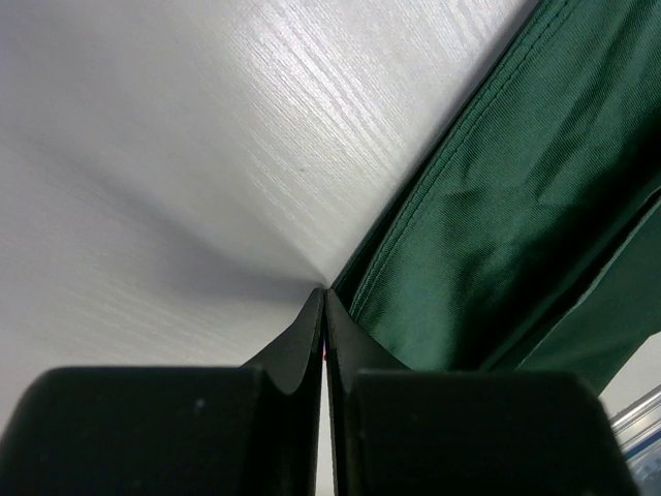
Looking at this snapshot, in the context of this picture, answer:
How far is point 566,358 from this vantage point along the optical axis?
198 millimetres

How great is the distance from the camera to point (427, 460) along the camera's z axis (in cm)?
3.0

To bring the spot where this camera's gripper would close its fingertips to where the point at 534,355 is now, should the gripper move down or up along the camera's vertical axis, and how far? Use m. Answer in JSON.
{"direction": "down", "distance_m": 0.033}

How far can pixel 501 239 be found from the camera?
0.158 metres

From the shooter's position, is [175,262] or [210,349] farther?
[210,349]

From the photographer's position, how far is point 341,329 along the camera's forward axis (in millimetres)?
105

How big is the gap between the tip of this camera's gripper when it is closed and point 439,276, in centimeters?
4.8

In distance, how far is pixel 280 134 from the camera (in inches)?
4.63

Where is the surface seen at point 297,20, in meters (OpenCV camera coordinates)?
(-0.009, -0.059, 0.103)

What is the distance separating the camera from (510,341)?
0.183 m

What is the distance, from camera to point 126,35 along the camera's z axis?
9.5cm

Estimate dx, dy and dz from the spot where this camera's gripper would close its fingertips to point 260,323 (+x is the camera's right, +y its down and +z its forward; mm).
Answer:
(-23, 9, 3)

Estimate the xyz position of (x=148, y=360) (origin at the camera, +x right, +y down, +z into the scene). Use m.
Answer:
(-0.067, 0.040, 0.147)

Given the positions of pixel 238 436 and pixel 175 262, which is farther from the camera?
pixel 175 262

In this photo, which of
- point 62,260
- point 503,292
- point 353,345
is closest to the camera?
point 353,345

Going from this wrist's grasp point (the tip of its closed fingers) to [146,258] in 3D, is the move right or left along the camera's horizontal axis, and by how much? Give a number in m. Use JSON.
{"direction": "left", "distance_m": 0.055}

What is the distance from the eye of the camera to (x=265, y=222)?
0.131m

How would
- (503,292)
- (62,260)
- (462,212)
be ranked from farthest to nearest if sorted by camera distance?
(503,292), (462,212), (62,260)

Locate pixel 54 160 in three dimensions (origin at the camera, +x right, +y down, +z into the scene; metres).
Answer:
(-0.072, -0.023, 0.105)

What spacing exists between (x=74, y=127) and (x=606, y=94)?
16.4 cm

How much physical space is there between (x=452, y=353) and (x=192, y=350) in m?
0.113

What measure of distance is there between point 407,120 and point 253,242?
63 millimetres

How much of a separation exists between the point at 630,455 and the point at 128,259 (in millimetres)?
397

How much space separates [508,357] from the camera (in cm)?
18.8

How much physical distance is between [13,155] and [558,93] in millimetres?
160

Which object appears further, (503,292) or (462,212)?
(503,292)

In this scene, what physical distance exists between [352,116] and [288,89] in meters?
0.021
